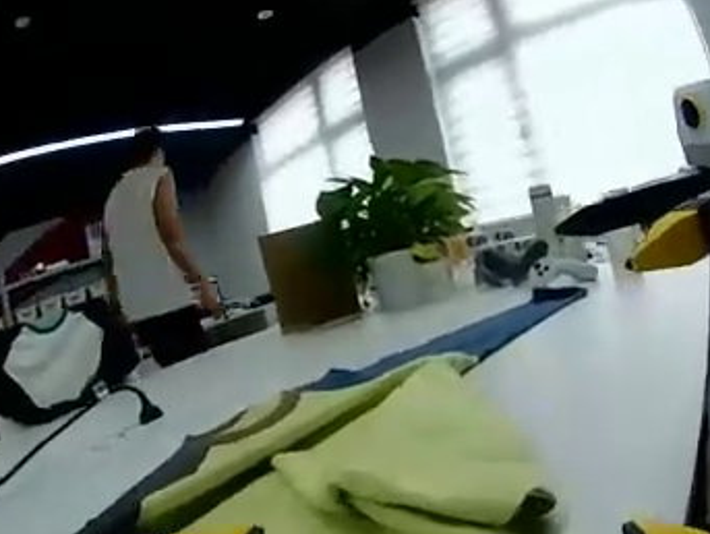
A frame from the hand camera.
Operator: Now find how far pixel <220, 435> is from pixel <201, 479>. Answer in centimeters.
Robot: Around 12.1 centimetres.
Operator: Looking at this photo, is pixel <655, 121> farther from the camera than pixel <201, 479>? (yes/no)
Robot: Yes.
Operator: State how much farther from the camera pixel <446, 406> is than pixel <524, 526>. Answer in centimeters.
Robot: Around 9.5 centimetres.
Operator: Quick one: depth of pixel <350, 197>? Answer in centimeters.
Robot: Around 103.3 centimetres.
Operator: Could you estimate how far pixel <220, 435> is from the camera? Answer in centimeters.
Robot: Around 37.0 centimetres.
Operator: distance from camera to pixel <475, 417>? Answer in centimeters.
Robot: Around 22.5 centimetres.
Operator: How far is pixel <655, 121> from pixel <475, 417>? Answer in centimeters.
Robot: Around 231.9 centimetres.
Operator: Estimate, in the real 3D scene, the distance from pixel <446, 406> to pixel <524, 526>. Answer in centimeters.
Robot: Around 10.0 centimetres.
